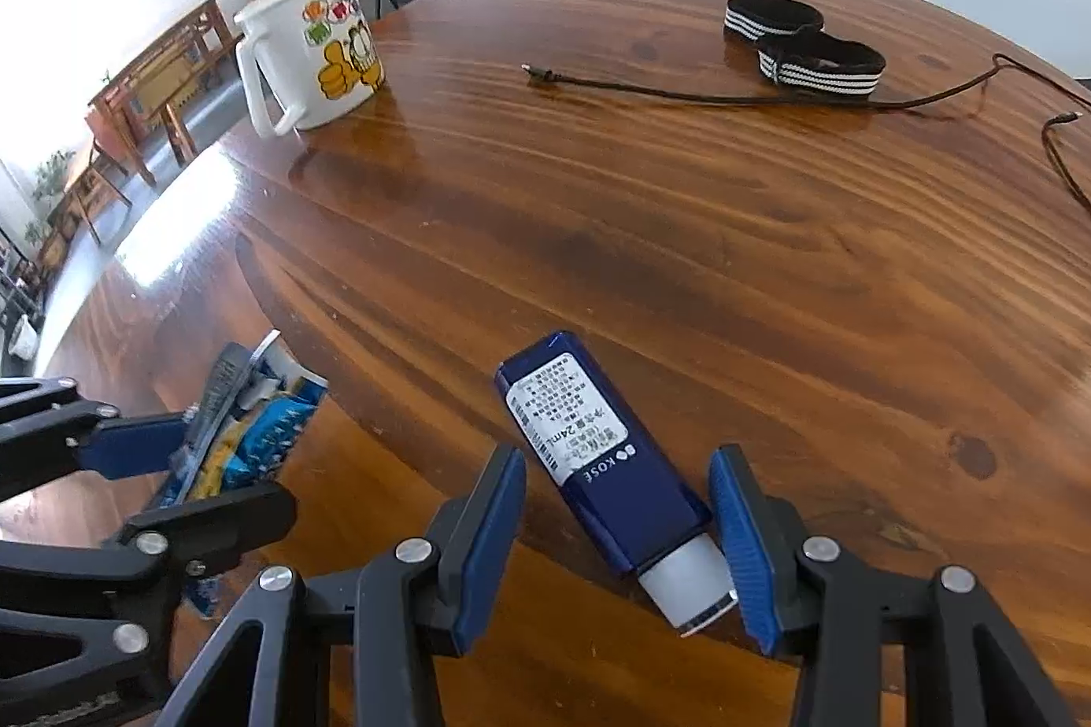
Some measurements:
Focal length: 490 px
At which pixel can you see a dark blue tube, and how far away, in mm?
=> (x=578, y=435), 120mm
